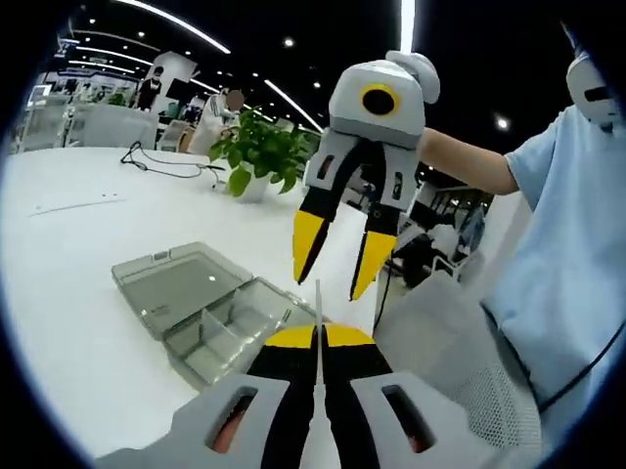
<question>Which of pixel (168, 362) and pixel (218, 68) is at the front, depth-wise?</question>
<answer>Pixel (168, 362)</answer>
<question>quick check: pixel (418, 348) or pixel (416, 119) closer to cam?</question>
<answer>Pixel (416, 119)</answer>
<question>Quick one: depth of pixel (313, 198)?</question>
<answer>147 mm</answer>
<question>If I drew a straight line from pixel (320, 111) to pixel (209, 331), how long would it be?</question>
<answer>5560 mm</answer>
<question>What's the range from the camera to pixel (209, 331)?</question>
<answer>176 mm</answer>
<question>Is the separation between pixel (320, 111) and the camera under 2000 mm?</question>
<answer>No</answer>
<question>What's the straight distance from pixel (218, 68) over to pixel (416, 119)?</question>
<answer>5673 mm</answer>
